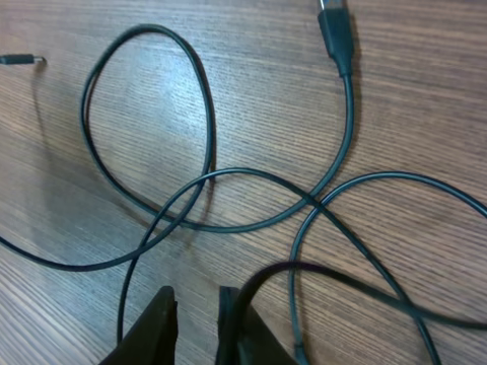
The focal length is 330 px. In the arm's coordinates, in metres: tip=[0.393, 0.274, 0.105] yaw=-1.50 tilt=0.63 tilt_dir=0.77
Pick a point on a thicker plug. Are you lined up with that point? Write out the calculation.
Thicker plug: at (334, 37)
Where the gripper would land if it went straight down: (280, 247)
Error right in the image ~ 0.032 m
Error up in the image ~ 0.115 m
Image right, in the arm's axes = (cos(yaw), sin(yaw)) = (cos(-1.50), sin(-1.50)) = (0.071, -0.997)
Image up, in the arm's axes = (-sin(yaw), cos(yaw)) = (0.997, 0.071)
Move = error right * image right + error up * image up = 0.032 * (0.071, -0.997) + 0.115 * (0.997, 0.071) = (0.117, -0.024) m
Goal = tip + move = (0.393, 0.274) + (0.117, -0.024) = (0.510, 0.250) m
Distance to move = sqrt(0.117**2 + (-0.024)**2) = 0.119 m
Lined up (within 0.02 m)? 0.119 >= 0.02, so no
